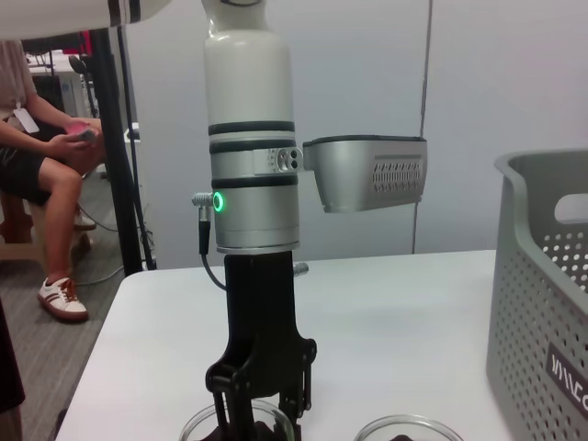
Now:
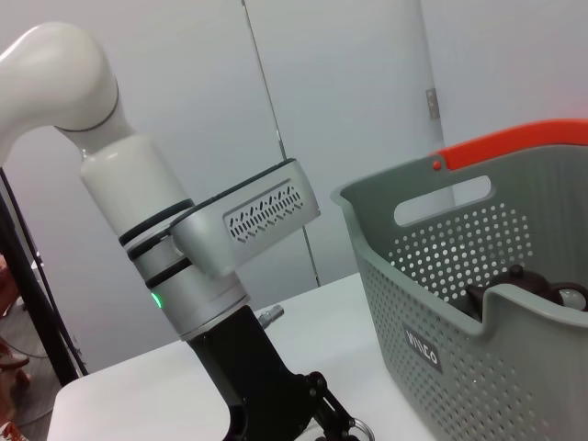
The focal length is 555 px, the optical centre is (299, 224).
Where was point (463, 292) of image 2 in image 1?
out of view
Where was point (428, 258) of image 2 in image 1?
[574, 268]
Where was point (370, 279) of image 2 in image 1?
[513, 276]
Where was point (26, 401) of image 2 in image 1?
[83, 263]
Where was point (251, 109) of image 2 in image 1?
[404, 36]
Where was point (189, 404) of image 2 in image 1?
hidden
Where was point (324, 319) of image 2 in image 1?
[418, 293]
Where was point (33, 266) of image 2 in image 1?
[126, 139]
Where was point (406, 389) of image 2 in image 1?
[513, 412]
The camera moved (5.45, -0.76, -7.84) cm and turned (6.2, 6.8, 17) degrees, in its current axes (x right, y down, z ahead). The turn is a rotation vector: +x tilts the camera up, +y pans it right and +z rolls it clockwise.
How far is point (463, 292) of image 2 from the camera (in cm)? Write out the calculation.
Same point in image 1: out of view, so can't triangulate
Depth by eye ≈ 61.4 cm
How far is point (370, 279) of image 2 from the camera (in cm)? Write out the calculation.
Same point in image 1: (513, 276)
Lens distortion: small
With the camera's turn undone = (513, 276) rotated by (-6.2, -6.8, -17) degrees = (457, 279)
Parallax in x = 457 − 370 = 87 px
Pixels from centre = 457 − 299 = 158 px
Depth = (focal length × move right − pixels from centre × move ahead) ÷ parallax = (555 × 5.45 − 158 × (-7.84)) ÷ 87 = (3024.75 − (-1238.72)) ÷ 87 = 4263.47 ÷ 87 = 49.0 cm
